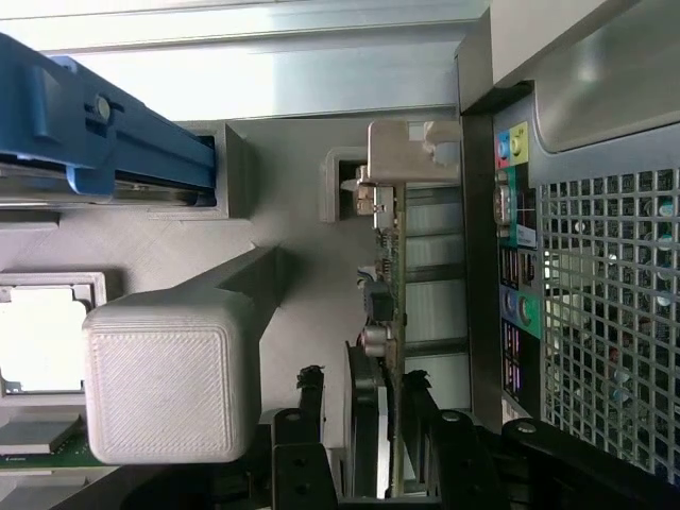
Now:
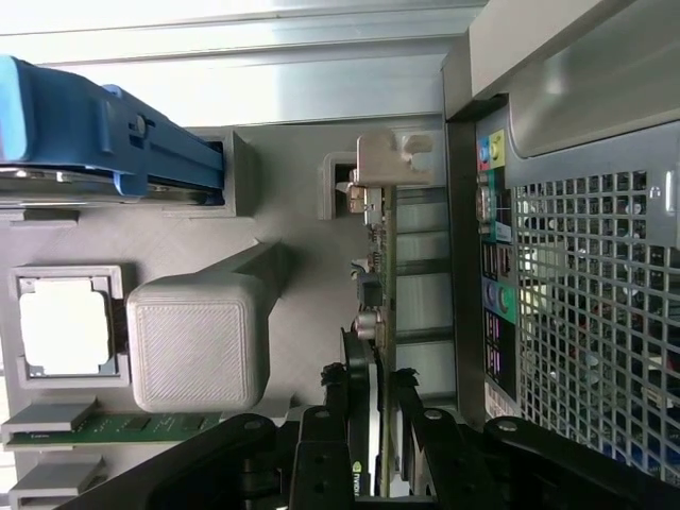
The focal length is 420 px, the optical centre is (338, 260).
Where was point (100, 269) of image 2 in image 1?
[82, 276]
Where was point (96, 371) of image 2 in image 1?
[78, 387]
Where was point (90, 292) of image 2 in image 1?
[71, 301]
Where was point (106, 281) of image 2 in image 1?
[89, 289]
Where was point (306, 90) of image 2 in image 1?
[307, 81]
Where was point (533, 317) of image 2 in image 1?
[558, 330]
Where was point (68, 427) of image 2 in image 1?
[46, 449]
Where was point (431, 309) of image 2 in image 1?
[444, 319]
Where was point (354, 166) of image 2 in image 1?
[362, 162]
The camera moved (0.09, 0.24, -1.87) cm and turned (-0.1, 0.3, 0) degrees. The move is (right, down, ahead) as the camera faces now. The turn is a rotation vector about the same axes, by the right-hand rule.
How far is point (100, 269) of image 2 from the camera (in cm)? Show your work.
In image 1: (82, 276)
Lens distortion: small
Without the rotation = (82, 276) rotated by (0.1, -0.3, 0) degrees = (79, 275)
Parallax in x = 79 - 100 = -21 px
Pixels from centre = 79 - 338 = -259 px
Depth = (focal length * move right - pixels from centre * move ahead) / parallax = (420 * 0.09 - (-259) * (-1.87)) / (-21) = (37.8 - 484.33) / (-21) = -446.53 / (-21) = 21.3 cm
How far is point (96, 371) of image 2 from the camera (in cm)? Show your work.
In image 1: (78, 387)
Lens distortion: small
Without the rotation = (78, 387) rotated by (0.1, -0.3, 0) degrees = (75, 387)
Parallax in x = 75 - 96 = -21 px
Pixels from centre = 75 - 338 = -263 px
Depth = (focal length * move right - pixels from centre * move ahead) / parallax = (420 * 0.09 - (-263) * (-1.87)) / (-21) = (37.8 - 491.81) / (-21) = -454.01 / (-21) = 21.6 cm
